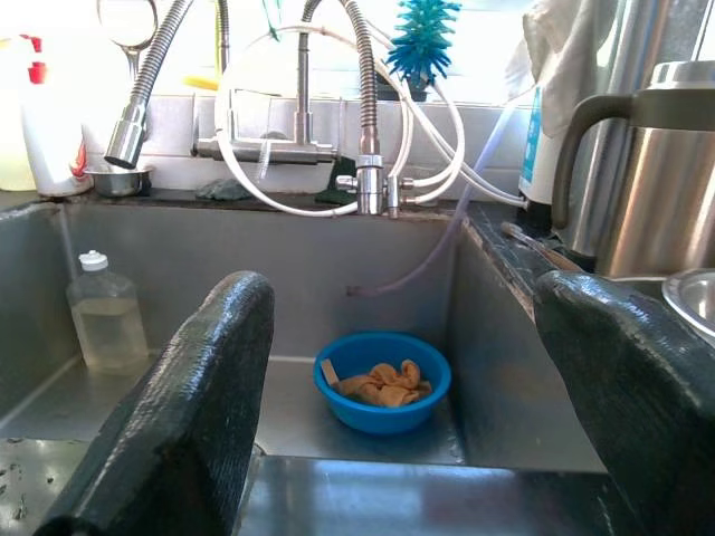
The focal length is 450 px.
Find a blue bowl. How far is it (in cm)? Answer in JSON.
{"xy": [353, 354], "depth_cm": 58.9}
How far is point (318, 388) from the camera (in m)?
0.51
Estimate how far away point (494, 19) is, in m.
0.56
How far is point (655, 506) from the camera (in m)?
0.07
